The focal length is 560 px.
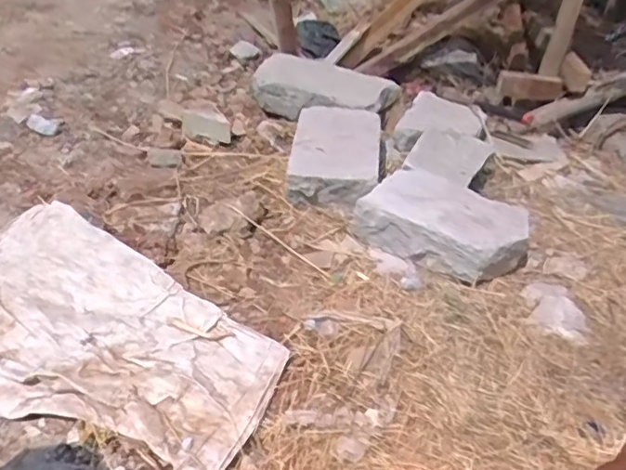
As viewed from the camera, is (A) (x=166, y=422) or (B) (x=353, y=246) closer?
(A) (x=166, y=422)

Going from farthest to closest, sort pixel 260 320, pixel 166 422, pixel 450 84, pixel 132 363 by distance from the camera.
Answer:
pixel 450 84, pixel 260 320, pixel 132 363, pixel 166 422

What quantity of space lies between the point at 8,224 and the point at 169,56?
3.590ft

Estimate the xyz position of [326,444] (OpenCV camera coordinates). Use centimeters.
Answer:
(1.9, 29.0, 77.5)

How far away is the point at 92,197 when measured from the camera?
1.295 meters

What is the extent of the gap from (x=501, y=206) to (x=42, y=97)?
4.714 ft

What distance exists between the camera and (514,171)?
4.928 ft

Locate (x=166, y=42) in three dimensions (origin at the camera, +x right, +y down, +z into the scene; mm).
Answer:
(-582, -767, 2228)

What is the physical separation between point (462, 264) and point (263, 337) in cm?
41.6

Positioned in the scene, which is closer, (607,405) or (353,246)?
(607,405)

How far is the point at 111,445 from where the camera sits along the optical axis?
81.0 centimetres

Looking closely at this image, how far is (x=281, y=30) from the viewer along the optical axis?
1811 mm

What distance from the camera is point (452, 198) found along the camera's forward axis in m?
1.190

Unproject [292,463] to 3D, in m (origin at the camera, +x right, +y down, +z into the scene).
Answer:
(-0.028, 0.310, 0.762)

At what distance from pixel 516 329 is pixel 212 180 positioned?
76.8 centimetres

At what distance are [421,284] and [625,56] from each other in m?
1.920

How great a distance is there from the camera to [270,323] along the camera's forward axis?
0.988m

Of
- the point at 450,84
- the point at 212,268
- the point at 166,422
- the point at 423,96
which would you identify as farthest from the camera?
the point at 450,84

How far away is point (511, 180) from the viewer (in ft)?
4.864

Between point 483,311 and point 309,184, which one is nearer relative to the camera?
point 483,311

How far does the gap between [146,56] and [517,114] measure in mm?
1347

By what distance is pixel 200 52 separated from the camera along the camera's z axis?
2.113 metres

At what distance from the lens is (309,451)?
2.548ft
